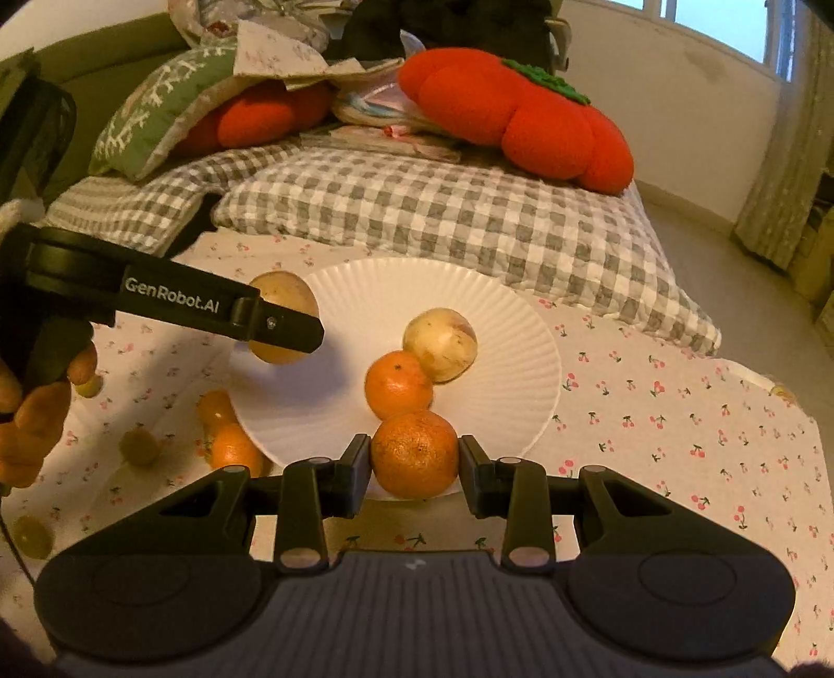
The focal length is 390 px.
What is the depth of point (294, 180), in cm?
40.4
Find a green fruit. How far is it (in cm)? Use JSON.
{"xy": [140, 448], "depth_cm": 20.1}
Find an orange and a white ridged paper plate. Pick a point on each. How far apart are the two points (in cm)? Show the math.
Orange: pixel (397, 387), depth ~ 22.0 cm
White ridged paper plate: pixel (305, 408), depth ~ 22.8 cm
Difference across the image ~ 5.8 cm
Depth difference = 22.8 - 22.0 = 0.8 cm
Straight-line distance = sqrt(difference across the image**2 + depth difference**2) = sqrt(5.8**2 + 0.8**2) = 5.9 cm
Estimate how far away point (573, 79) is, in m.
1.556
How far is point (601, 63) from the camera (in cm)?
141.9
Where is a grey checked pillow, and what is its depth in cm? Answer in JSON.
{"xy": [566, 243], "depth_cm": 34.5}
